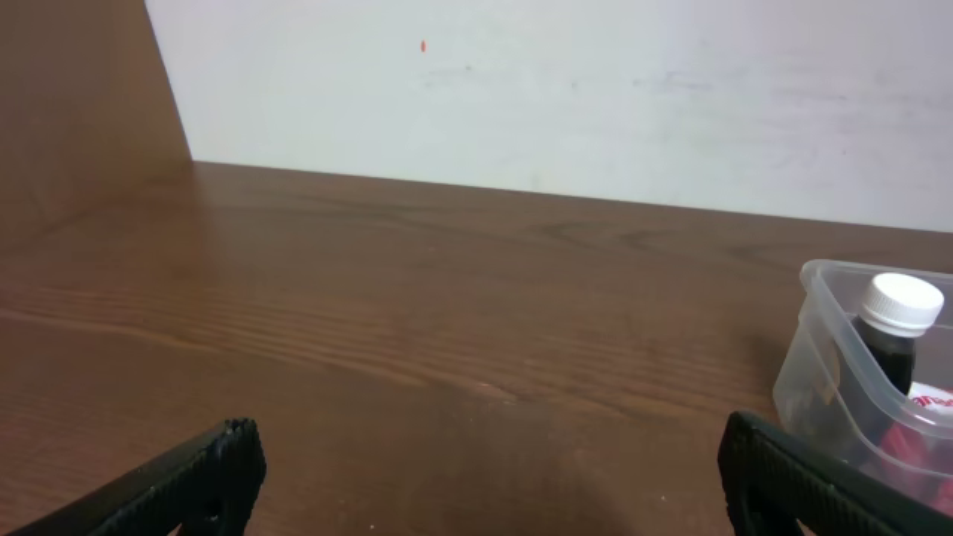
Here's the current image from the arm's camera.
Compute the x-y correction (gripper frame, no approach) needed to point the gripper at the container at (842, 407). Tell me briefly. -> Go 7.2 inches to the right and 3.8 inches down.
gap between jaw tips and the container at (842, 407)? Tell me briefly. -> I'd put it at 9.3 inches.
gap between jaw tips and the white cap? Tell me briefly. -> I'd put it at 10.1 inches.
